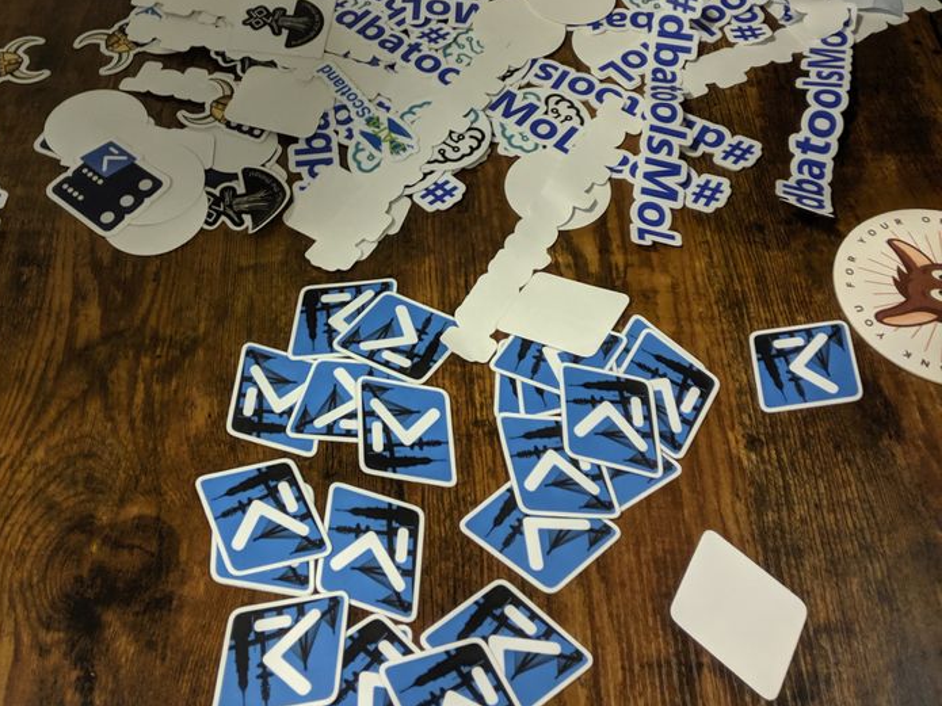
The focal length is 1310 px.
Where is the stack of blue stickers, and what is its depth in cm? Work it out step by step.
Pixel: (584, 443)
Edge pixels: (502, 561), (663, 336)
Span in the image = √((663 - 502)² + (561 - 336)²) = 277 px
Real span ≈ 11.9 cm
Depth = focal length × real span / span in the image = 1310 × 11.9 / 277 = 56.3 cm
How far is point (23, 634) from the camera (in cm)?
51.7
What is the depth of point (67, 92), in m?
0.68
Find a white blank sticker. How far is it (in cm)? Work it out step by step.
Pixel: (739, 614)
Edge pixels: (694, 550), (782, 683)
Span in the image = √((782 - 694)² + (683 - 550)²) = 159 px
Real span ≈ 6.4 cm
Depth = focal length × real span / span in the image = 1310 × 6.4 / 159 = 52.7 cm
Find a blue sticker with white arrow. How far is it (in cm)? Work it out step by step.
Pixel: (515, 642)
Edge pixels: (457, 607), (575, 678)
Span in the image = √((575 - 457)² + (678 - 607)²) = 138 px
Real span ≈ 5.4 cm
Depth = focal length × real span / span in the image = 1310 × 5.4 / 138 = 51.3 cm
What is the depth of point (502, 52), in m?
0.70
